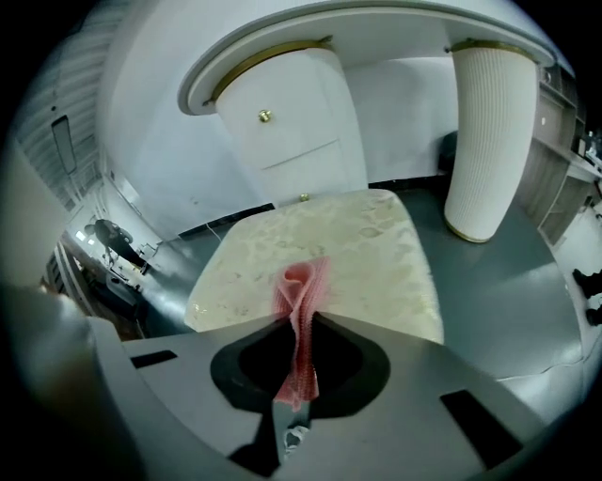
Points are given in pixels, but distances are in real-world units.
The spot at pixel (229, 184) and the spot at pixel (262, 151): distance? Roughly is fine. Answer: ~37 in
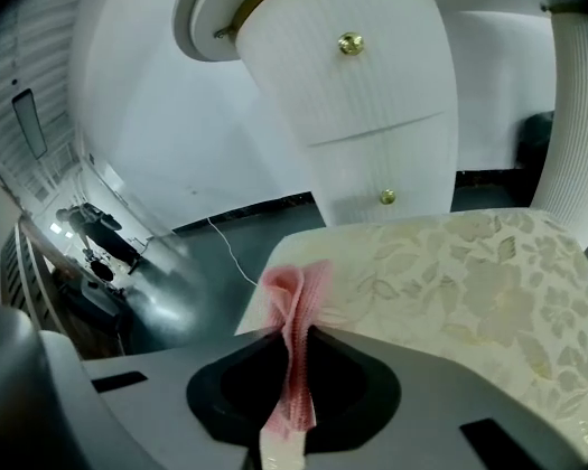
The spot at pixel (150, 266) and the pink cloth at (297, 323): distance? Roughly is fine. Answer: ~110 in
